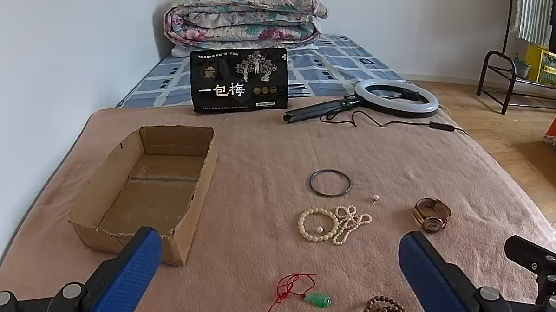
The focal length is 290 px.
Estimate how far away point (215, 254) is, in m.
0.35
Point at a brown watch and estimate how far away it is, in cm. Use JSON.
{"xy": [432, 213], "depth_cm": 40.0}
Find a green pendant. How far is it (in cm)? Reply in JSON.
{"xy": [318, 299], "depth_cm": 29.4}
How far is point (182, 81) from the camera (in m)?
0.96
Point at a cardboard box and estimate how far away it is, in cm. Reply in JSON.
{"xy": [153, 180], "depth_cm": 46.6}
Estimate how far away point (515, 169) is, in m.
1.01
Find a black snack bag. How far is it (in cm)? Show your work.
Pixel: (228, 79)
Endpoints: (191, 81), (287, 78)
Size in pixels = √((287 − 191)² + (81 − 78)²) = 96 px
Real size ≈ 23.4 cm
Distance = focal length × real size / size in pixels = 290 × 23.4 / 96 = 70.7 cm
